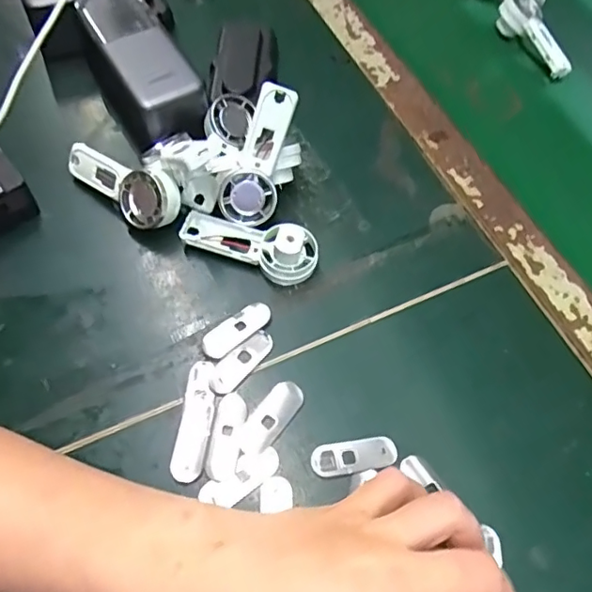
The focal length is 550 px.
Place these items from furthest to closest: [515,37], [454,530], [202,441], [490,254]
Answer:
[515,37] > [490,254] > [202,441] > [454,530]

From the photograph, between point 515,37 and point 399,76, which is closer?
point 399,76

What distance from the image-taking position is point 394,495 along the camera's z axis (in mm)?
273

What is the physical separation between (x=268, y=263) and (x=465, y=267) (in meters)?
0.14

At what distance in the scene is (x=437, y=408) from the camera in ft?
1.11

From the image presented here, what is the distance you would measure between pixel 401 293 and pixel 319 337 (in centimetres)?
6.7

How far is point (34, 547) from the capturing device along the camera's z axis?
224mm

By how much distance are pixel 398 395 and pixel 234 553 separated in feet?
0.49

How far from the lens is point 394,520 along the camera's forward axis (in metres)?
0.26

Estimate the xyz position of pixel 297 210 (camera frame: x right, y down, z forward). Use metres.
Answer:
(0.001, -0.062, 0.404)

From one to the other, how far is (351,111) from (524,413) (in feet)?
0.90

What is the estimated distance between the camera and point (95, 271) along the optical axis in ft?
1.23

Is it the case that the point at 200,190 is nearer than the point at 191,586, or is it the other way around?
the point at 191,586

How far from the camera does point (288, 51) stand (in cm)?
47.6

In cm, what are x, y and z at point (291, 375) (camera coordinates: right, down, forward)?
(-0.3, 5.0, 34.9)

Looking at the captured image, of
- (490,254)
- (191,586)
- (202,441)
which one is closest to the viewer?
(191,586)

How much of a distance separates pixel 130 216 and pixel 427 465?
25.3 centimetres

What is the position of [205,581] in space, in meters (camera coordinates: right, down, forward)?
(-0.037, 0.116, 0.225)

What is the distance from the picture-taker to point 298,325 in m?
0.37

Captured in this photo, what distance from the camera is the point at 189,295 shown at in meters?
0.37

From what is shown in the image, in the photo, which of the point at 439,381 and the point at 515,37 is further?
the point at 515,37

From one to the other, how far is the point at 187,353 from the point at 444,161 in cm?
25.4

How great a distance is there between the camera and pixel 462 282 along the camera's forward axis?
15.22 inches
